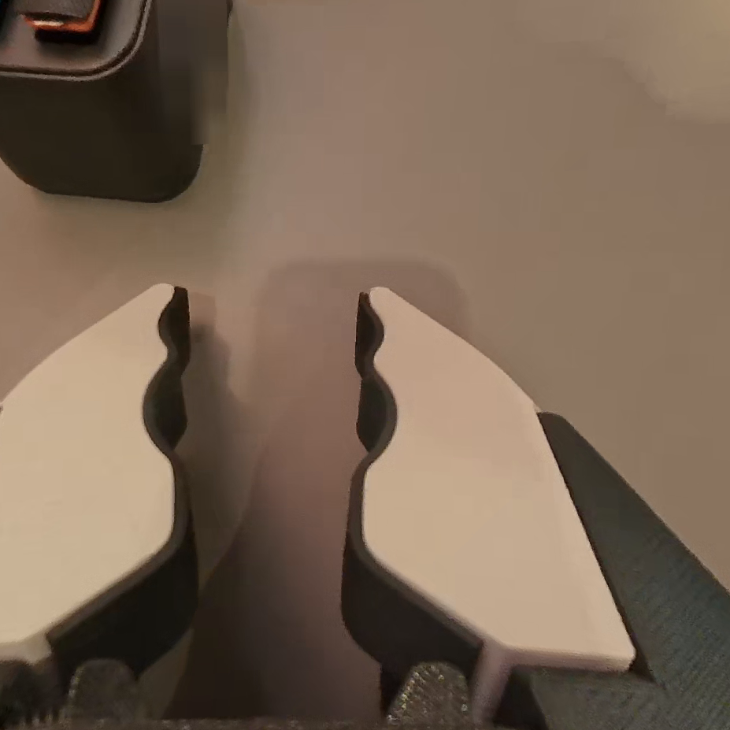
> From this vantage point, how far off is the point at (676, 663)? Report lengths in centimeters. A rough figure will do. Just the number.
7
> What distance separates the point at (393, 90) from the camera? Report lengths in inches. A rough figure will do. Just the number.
7
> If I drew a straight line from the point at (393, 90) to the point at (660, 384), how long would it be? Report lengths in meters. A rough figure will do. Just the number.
0.10
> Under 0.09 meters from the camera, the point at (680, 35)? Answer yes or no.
No
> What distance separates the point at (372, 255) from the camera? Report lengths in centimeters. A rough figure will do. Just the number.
15
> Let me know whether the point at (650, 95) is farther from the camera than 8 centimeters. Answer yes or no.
Yes
